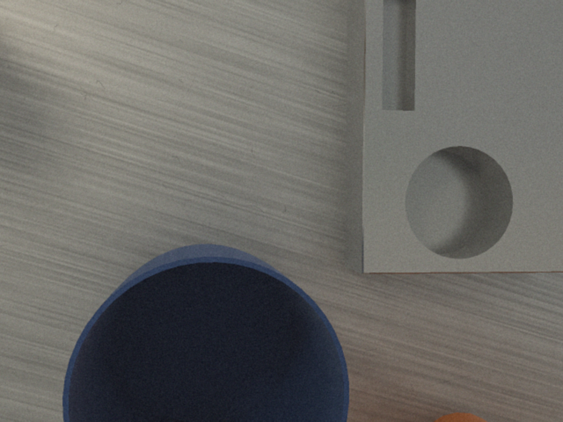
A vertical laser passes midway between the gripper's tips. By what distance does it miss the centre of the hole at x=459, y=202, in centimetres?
around 8.2 cm
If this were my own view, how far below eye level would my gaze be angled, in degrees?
around 82°
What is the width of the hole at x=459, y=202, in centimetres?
around 4.1 cm
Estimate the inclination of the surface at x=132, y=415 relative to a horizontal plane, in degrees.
around 87°
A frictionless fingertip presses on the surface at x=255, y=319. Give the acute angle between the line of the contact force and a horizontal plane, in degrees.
around 90°
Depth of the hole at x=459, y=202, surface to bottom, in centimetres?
around 2.1 cm
